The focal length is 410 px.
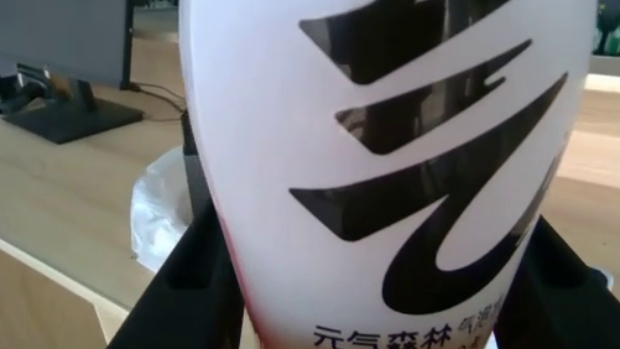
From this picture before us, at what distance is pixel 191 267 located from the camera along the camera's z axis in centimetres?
8.9

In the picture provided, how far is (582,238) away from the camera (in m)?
0.462

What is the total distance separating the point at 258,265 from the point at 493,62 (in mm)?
49

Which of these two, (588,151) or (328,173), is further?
(588,151)

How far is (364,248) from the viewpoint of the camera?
0.206 feet

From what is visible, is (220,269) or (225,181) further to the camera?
(220,269)

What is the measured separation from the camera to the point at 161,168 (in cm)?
48.7

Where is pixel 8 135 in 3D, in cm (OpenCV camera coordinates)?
(-61.1, -7.9, 85.9)

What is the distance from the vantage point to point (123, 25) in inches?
26.66

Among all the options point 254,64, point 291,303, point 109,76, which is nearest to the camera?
point 254,64

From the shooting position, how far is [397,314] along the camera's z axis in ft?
0.229

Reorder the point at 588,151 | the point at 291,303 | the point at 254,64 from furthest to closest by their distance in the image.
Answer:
1. the point at 588,151
2. the point at 291,303
3. the point at 254,64

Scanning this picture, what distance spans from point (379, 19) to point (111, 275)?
449 millimetres

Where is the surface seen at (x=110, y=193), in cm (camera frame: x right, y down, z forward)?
(-28.7, 2.8, 60.5)

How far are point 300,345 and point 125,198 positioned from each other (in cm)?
57.0

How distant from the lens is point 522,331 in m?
0.080

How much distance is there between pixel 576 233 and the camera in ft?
1.546

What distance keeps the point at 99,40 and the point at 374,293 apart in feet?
2.659

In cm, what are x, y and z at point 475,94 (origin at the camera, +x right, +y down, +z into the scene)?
(2.1, -1.0, 5.2)

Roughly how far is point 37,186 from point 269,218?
2.293ft

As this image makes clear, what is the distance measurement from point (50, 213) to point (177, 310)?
0.572 m

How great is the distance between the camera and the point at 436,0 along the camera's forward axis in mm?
46

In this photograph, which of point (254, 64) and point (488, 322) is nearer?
point (254, 64)
